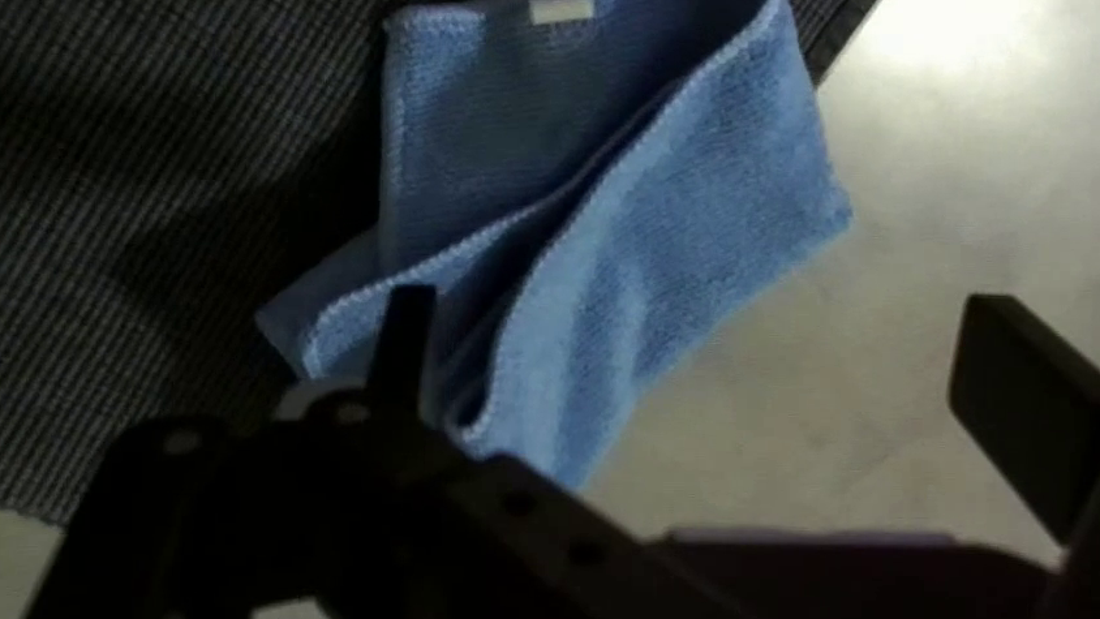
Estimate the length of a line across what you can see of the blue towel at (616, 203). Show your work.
Actual span ≈ 11.0 cm
Opposite edges: (385, 100), (779, 277)
Apparent span = √((779 − 385)² + (277 − 100)²) = 432 px
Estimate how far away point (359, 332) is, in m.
0.22
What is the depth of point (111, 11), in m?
0.21
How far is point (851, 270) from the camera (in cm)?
30.0
